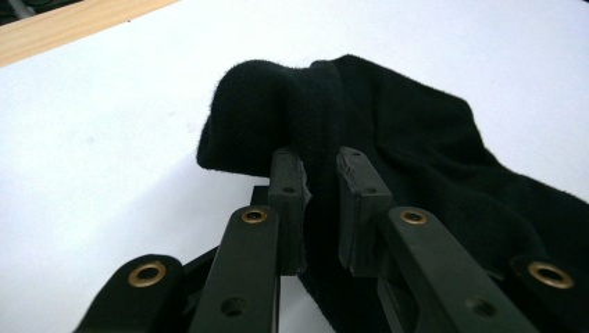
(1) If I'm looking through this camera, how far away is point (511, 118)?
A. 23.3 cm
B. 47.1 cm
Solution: A
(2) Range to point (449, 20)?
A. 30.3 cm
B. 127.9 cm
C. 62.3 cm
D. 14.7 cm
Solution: A
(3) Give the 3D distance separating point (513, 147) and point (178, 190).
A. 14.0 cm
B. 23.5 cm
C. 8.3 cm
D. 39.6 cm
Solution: B
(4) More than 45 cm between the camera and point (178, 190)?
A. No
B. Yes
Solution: A
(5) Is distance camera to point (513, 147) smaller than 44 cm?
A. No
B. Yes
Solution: B
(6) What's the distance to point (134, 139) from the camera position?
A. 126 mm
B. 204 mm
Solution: B
